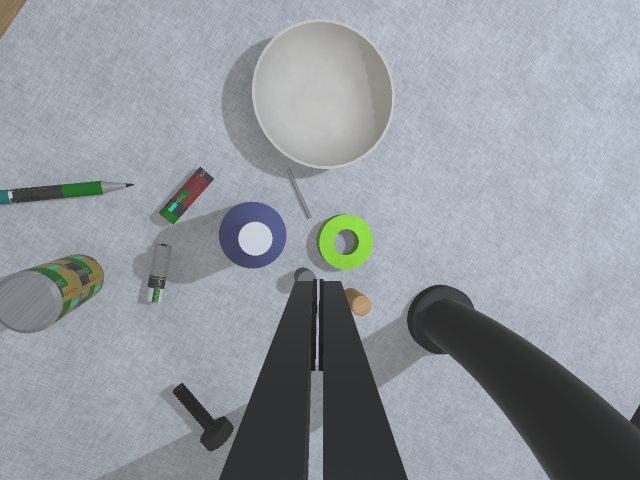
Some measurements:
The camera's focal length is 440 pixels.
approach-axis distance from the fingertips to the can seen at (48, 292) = 180 mm
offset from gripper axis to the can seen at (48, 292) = 228 mm to the left, 124 mm down
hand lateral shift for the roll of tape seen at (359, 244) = 47 mm to the right
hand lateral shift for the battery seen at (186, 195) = 151 mm to the left
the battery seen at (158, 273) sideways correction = 184 mm to the left
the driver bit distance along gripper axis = 375 mm
